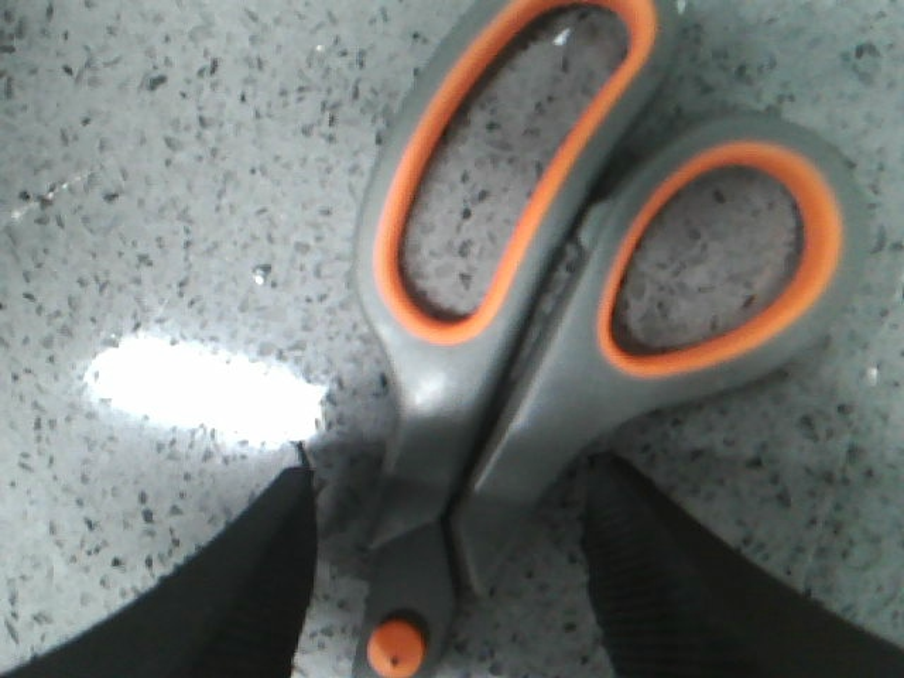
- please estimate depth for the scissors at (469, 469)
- It's roughly 0.115 metres from the lens.
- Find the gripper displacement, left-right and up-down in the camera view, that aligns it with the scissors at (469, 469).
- 0.001 metres to the right and 0.008 metres up to line up with the scissors at (469, 469).
